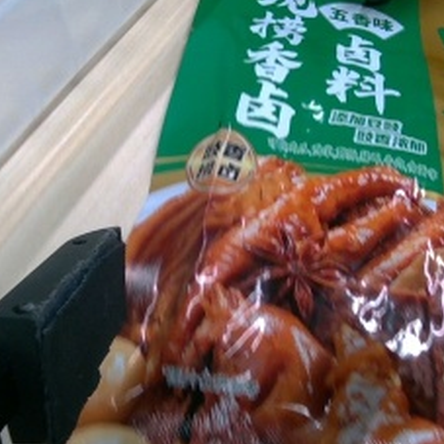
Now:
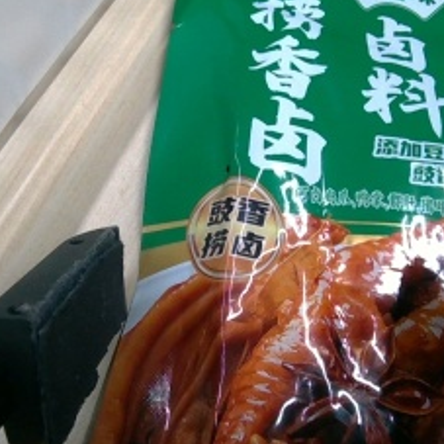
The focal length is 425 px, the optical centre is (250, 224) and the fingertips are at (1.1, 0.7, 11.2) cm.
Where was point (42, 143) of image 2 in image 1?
[90, 100]
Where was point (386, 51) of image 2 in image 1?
[350, 57]
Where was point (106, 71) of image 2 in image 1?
[141, 55]
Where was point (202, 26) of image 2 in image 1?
[213, 31]
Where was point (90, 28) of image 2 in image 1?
[132, 24]
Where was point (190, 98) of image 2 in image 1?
[200, 74]
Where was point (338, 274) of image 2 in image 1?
[292, 196]
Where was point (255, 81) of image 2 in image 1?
[246, 69]
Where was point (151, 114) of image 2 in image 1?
[170, 87]
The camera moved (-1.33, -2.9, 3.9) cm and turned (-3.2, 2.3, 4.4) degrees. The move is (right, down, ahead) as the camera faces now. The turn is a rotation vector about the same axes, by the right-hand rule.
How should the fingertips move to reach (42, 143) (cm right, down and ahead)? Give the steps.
Same point in image 1: (90, 100)
Lens distortion: small
Corrected for the turn = (90, 100) rotated by (3.2, -2.3, -4.4) degrees = (57, 85)
Parallax in y = 85 - 143 = -58 px
Pixels from centre = 85 - 224 = -139 px
Depth = (focal length × move down - pixels from centre × move ahead) / parallax = (425 × (-2.9) - (-139) × 3.9) / (-58) = (-1232.5 - (-542.1)) / (-58) = -690.4 / (-58) = 11.9 cm
Right of the camera = (x - centre x) × depth / focal length = (42 - 250) × 11.9 / 425 = -5.8 cm
Down from the camera = (y - centre y) × depth / focal length = (143 - 224) × 11.9 / 425 = -2.3 cm
Offset = (right, down, depth) - fingertips = (-5.8, -2.3, 11.9) - (1.1, 0.7, 11.2) = (-6.9, -3.0, 0.7) cm
Between the fingers? no
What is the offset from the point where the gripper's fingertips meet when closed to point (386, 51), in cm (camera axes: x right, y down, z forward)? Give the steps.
Same point in image 1: (350, 57)
Lens distortion: small
Corrected for the turn = (350, 57) rotated by (3.2, -2.3, -4.4) degrees = (320, 24)
Parallax in x = 320 - 386 = -66 px
Pixels from centre = 320 - 250 = 70 px
Depth = (focal length × move right - pixels from centre × move ahead) / parallax = (425 × (-1.33) - 70 × 3.9) / (-66) = (-565.25 - 273) / (-66) = -838.25 / (-66) = 12.7 cm
Right of the camera = (x - centre x) × depth / focal length = (386 - 250) × 12.7 / 425 = 4.1 cm
Down from the camera = (y - centre y) × depth / focal length = (51 - 224) × 12.7 / 425 = -5.2 cm
Offset = (right, down, depth) - fingertips = (4.1, -5.2, 12.7) - (1.1, 0.7, 11.2) = (3.0, -5.9, 1.5) cm
Between the fingers? no
